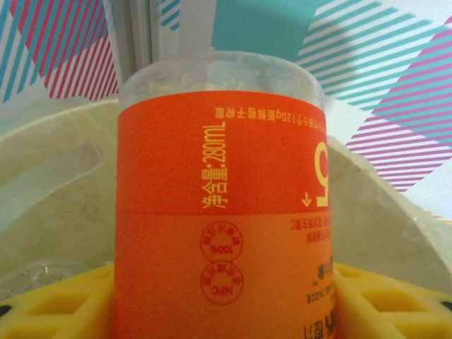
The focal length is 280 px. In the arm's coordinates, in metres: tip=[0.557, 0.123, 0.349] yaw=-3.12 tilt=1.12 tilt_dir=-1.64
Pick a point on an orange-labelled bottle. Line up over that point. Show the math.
Orange-labelled bottle: at (219, 212)
Where the gripper would land: (224, 275)
Offset right in the image ~ -0.009 m
Offset up in the image ~ -0.001 m
Image right, in the arm's axes = (cos(yaw), sin(yaw)) = (cos(-3.12), sin(-3.12)) = (-1.000, -0.022)
Image up, in the arm's axes = (-sin(yaw), cos(yaw)) = (0.022, -1.000)
Move = offset right * image right + offset up * image up = -0.009 * (-1.000, -0.022) + (-0.001) * (0.022, -1.000) = (0.009, 0.001) m
Target = tip + move = (0.557, 0.123) + (0.009, 0.001) = (0.566, 0.124) m
Length of the move = sqrt(0.009**2 + 0.001**2) = 0.009 m
Already lined up (within 0.02 m)? 0.009 < 0.02, so yes
